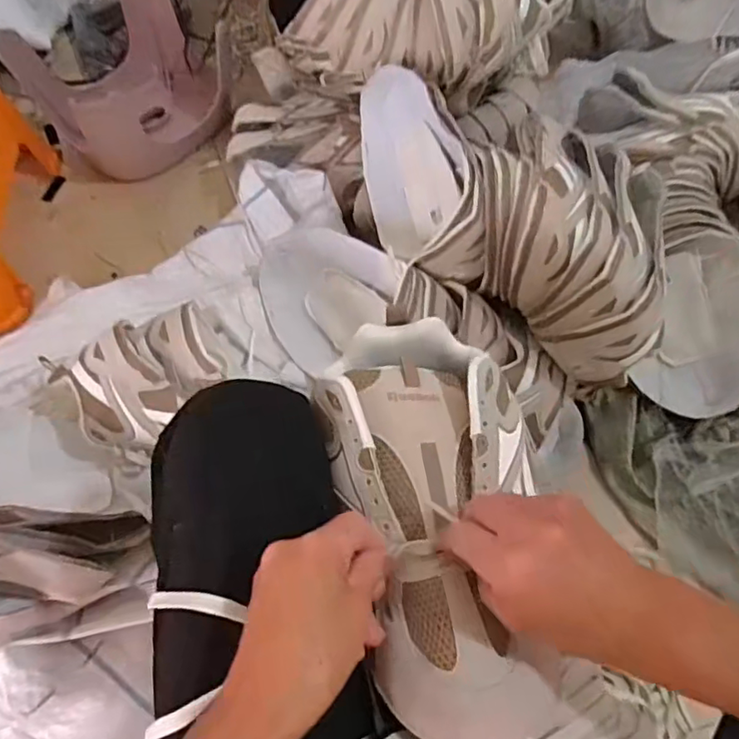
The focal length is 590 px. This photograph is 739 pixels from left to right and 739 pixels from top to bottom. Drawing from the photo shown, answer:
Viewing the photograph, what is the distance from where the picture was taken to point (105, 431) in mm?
618

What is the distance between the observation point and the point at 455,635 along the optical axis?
312 millimetres

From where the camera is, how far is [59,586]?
1.793 feet

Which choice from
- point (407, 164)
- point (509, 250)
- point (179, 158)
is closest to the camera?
point (509, 250)

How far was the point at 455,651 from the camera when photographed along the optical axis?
30.9 centimetres

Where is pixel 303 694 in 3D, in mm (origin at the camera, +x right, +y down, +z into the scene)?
(-27, 136, 250)

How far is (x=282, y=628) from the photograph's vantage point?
0.266 m

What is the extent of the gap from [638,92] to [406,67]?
0.330 m

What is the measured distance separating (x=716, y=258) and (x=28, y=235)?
3.378 feet

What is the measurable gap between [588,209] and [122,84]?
2.784 feet

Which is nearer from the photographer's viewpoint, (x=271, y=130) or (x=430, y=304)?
(x=430, y=304)

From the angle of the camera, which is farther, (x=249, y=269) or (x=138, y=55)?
(x=138, y=55)

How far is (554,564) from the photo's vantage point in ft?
0.873

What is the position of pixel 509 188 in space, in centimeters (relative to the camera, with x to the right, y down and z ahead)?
(15.4, -19.9, 63.2)

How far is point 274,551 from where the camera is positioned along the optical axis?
29.2cm

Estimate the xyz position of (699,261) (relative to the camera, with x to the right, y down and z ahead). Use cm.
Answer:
(42.8, -14.0, 73.5)

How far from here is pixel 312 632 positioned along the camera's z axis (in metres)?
0.262

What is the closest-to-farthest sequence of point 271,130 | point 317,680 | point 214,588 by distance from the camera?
point 317,680 → point 214,588 → point 271,130

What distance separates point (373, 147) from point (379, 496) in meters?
0.575

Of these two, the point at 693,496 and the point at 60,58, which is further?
the point at 60,58

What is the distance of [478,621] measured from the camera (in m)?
0.318

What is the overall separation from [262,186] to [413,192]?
25.4cm

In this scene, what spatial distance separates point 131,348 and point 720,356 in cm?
69.0
